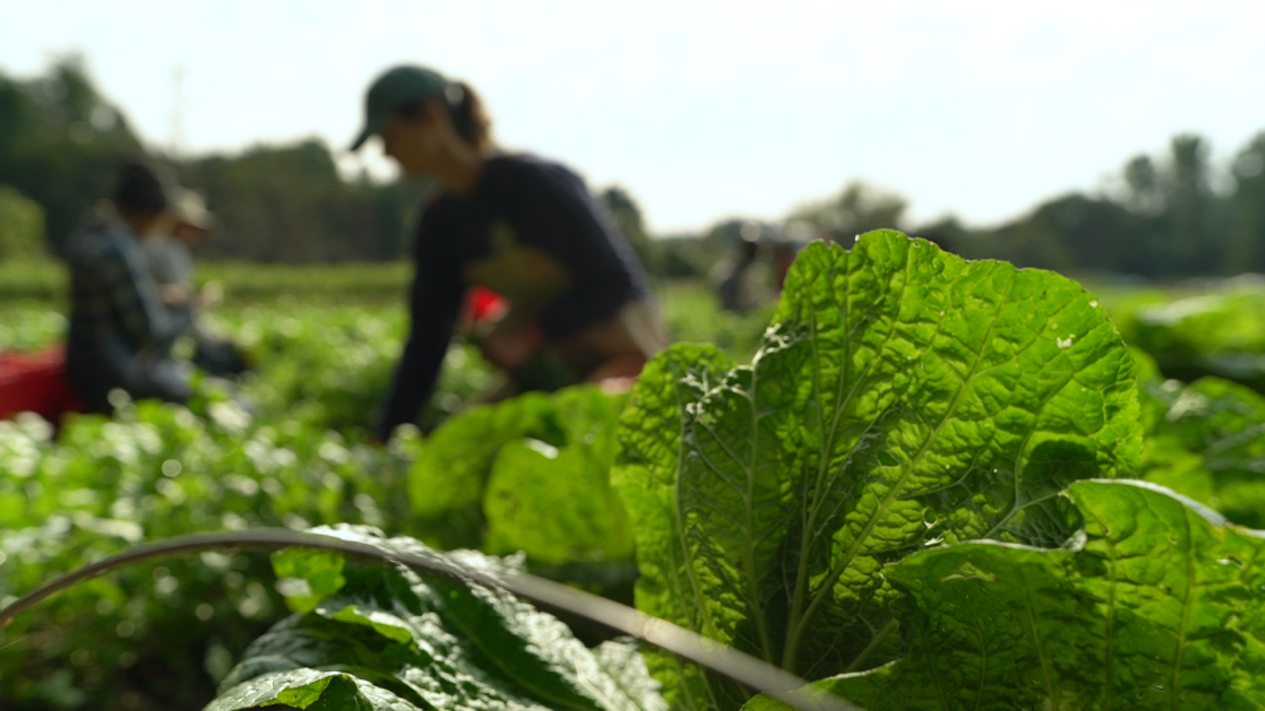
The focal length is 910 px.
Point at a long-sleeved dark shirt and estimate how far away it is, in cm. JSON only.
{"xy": [494, 236], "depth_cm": 238.5}
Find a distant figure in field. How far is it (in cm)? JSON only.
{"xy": [505, 250], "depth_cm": 238.8}
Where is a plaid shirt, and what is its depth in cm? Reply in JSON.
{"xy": [116, 300], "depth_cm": 317.9}
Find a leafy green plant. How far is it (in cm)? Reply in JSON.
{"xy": [525, 478], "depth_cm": 102.1}
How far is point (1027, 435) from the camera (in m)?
0.70
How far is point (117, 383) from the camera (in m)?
3.10
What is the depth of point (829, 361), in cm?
74.7
